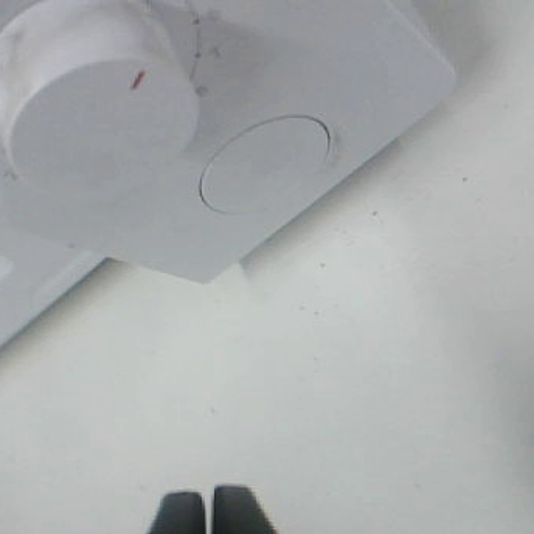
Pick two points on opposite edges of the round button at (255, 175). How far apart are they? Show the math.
Real size ≈ 3.3 cm
Opposite edges: (213, 208), (321, 125)
Apparent size = sqrt((321 - 213)^2 + (208 - 125)^2) = 136 px
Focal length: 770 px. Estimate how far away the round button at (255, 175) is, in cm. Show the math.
Depth = focal length * real size / apparent size = 770 * 3.3 / 136 = 18.7 cm
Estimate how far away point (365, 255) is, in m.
0.225
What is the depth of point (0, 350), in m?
0.315
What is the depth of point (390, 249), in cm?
22.0
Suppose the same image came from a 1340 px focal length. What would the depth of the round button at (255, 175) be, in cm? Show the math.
Depth = focal length * real size / apparent size = 1340 * 3.3 / 136 = 32.5 cm
